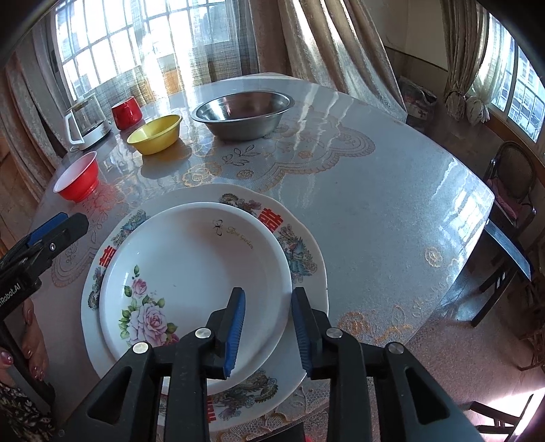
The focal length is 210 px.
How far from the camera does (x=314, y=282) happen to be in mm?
128

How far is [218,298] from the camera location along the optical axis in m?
0.140

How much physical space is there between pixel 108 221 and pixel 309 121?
0.386 metres

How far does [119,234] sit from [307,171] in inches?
9.01

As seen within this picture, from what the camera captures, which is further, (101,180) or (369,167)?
(101,180)

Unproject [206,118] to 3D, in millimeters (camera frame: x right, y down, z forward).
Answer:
(-106, -207, 312)

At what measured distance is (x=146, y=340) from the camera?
12.6 centimetres

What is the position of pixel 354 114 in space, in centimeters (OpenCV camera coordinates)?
(19.6, -27.6, 38.2)

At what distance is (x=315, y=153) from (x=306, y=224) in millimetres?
136

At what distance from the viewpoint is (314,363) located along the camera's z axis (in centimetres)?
6.5

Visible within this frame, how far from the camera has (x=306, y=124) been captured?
0.344 metres

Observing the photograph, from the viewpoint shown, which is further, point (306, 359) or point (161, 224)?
point (161, 224)

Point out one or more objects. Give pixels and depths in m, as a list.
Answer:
- rose plate (190, 272): 0.150 m
- patterned plate (299, 258): 0.139 m

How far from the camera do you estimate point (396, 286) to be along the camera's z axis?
0.528ft

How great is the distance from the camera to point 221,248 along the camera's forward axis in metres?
0.153

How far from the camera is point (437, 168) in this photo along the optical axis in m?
0.267

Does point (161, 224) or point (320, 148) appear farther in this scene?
point (320, 148)
